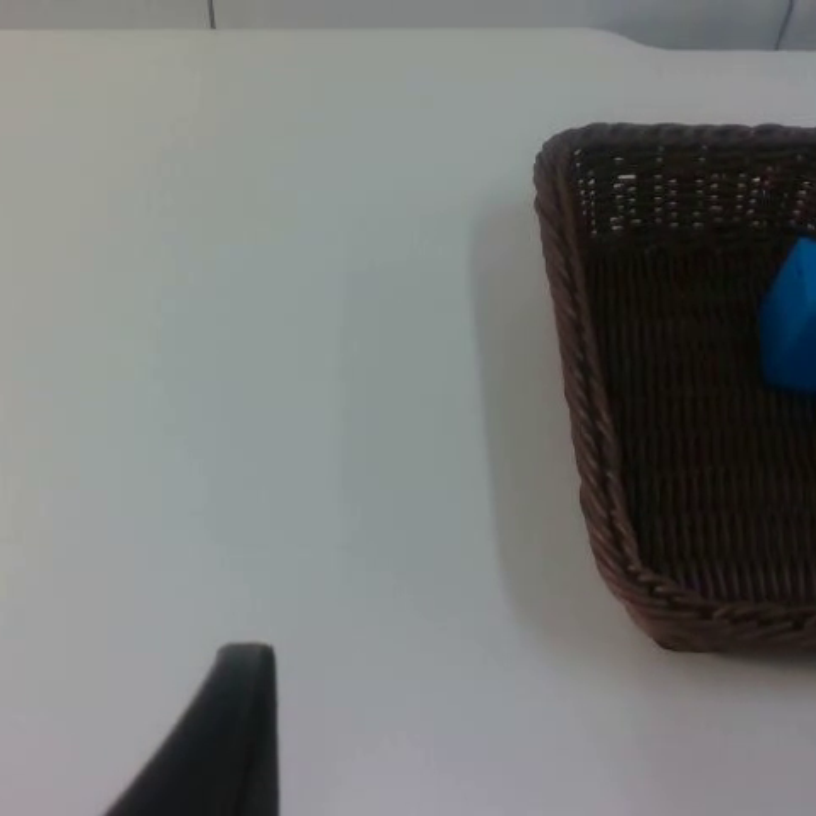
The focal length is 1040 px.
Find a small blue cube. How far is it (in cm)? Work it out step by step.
Position in the image: (801, 306)
Edges: (800, 238), (800, 390)
Size in pixels = 390 - 238 = 152 px
Actual size: about 7.0 cm
Depth = focal length * actual size / size in pixels = 1040 * 7.0 / 152 = 47.9 cm
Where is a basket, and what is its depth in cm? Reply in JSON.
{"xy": [711, 468], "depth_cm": 47.5}
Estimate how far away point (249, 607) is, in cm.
44.4
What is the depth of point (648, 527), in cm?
45.6
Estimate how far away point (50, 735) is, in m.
0.41
